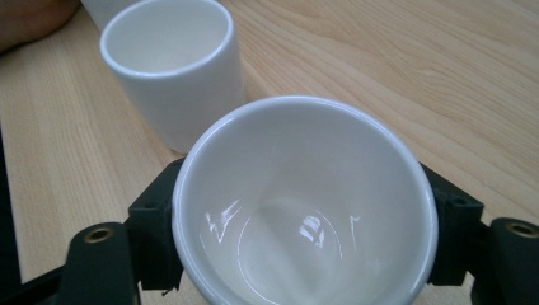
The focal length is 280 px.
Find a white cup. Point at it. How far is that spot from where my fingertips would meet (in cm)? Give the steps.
Where the fingertips would meet: pixel (290, 168), depth ≈ 11.2 cm
White cup: pixel (305, 203), depth ≈ 10.6 cm
Ahead = object depth - fingertip depth = 10.6 - 11.2 = -0.6 cm
Right of the fingertips ≈ 0.5 cm
Down from the fingertips ≈ 1.3 cm
Distance = √(ahead² + right² + down²) = √((-0.6)² + 0.5² + 1.3²) = 1.5 cm
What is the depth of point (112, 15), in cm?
16.7
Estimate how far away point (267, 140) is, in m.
0.091
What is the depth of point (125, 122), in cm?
18.7
